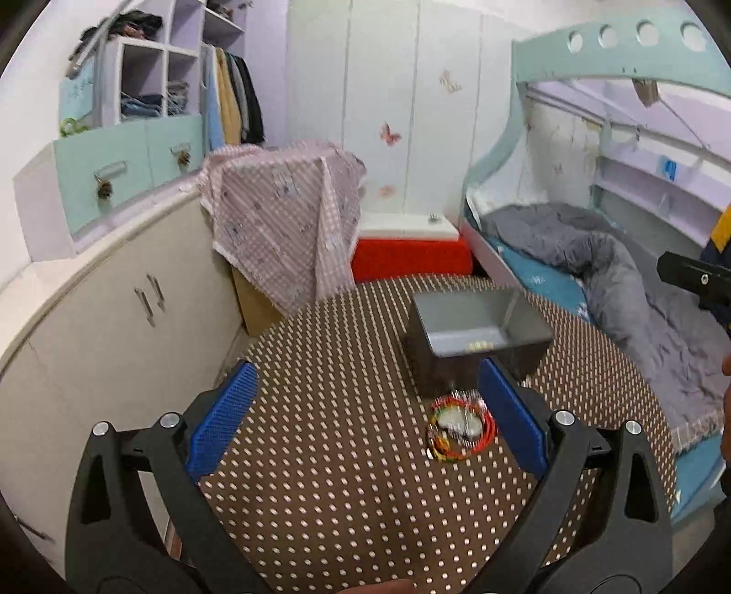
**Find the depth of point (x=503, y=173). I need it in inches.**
62.3 inches.

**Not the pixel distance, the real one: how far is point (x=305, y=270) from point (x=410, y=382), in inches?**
About 32.9 inches apart.

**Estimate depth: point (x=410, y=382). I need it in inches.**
Approximately 11.1 inches.

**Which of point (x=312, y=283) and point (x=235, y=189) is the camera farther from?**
Point (x=312, y=283) is the more distant one.

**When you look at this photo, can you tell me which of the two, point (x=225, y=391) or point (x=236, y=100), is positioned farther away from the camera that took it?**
It's point (x=236, y=100).

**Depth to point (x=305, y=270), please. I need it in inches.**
I'd estimate 41.6 inches.

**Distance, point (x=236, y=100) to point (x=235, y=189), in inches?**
Best guess: 20.9 inches.

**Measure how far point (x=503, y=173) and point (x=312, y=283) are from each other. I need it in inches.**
That's roughly 55.0 inches.

